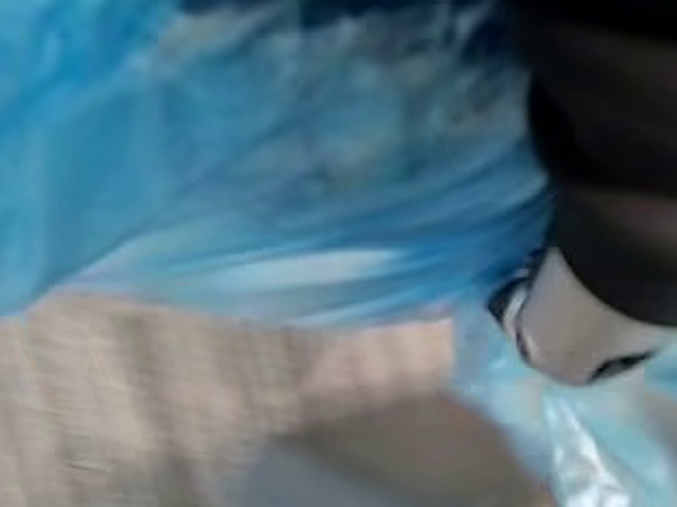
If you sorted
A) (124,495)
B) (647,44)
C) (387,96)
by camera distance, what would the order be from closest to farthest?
(647,44), (387,96), (124,495)

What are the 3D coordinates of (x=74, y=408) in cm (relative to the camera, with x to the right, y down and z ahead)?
(-20.5, 12.5, 56.1)

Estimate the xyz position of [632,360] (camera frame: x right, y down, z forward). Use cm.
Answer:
(4.1, 1.5, 8.6)

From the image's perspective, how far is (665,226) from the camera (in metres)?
0.059

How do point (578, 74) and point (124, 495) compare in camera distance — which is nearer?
point (578, 74)

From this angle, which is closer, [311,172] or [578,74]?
[578,74]

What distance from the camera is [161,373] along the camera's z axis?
0.580m

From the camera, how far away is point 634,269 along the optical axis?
6.6cm

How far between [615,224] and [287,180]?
52 millimetres

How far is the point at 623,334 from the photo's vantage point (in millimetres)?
79

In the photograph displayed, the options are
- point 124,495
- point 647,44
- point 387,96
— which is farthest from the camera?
point 124,495

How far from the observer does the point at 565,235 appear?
0.073 m

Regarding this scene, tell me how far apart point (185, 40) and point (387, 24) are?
0.026 m

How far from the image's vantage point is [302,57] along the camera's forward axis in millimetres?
90

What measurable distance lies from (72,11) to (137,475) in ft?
1.768

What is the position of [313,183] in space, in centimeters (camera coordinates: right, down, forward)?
(-0.3, -1.0, 10.0)

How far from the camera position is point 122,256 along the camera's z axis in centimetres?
11.6

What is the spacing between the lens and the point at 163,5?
89 millimetres

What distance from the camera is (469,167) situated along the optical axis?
0.313 ft

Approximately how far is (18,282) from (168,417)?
1.606 ft

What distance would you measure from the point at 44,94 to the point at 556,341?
77mm

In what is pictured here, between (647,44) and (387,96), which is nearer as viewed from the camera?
(647,44)

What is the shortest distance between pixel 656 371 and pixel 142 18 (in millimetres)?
126
